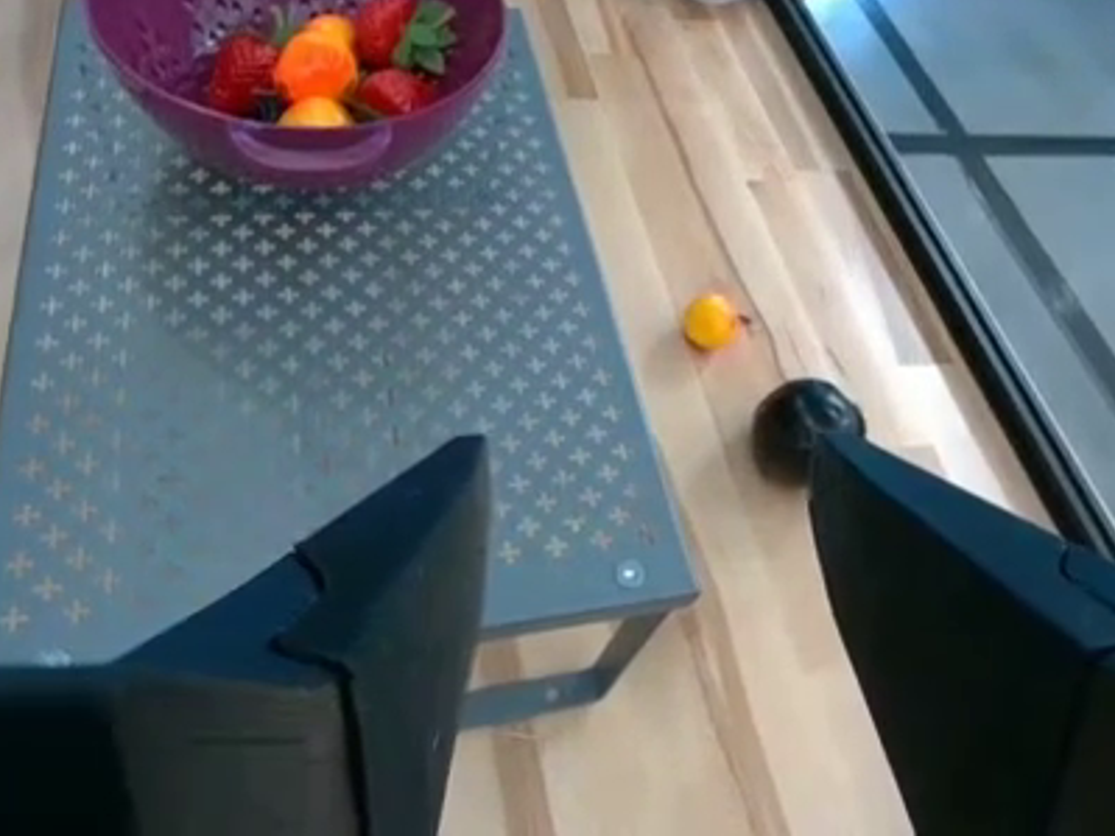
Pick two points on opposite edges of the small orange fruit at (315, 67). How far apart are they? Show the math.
True size ≈ 3.1 cm
Edge pixels: (275, 67), (356, 67)
Apparent size = 356 - 275 = 81 px
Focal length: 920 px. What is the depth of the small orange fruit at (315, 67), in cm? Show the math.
Distance from the camera = focal length * true size / apparent size = 920 * 3.1 / 81 = 35.2 cm
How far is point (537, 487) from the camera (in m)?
0.316
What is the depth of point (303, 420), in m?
0.314
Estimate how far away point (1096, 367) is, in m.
1.844
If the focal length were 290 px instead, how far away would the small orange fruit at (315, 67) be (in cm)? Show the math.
Distance from the camera = focal length * true size / apparent size = 290 * 3.1 / 81 = 11.1 cm
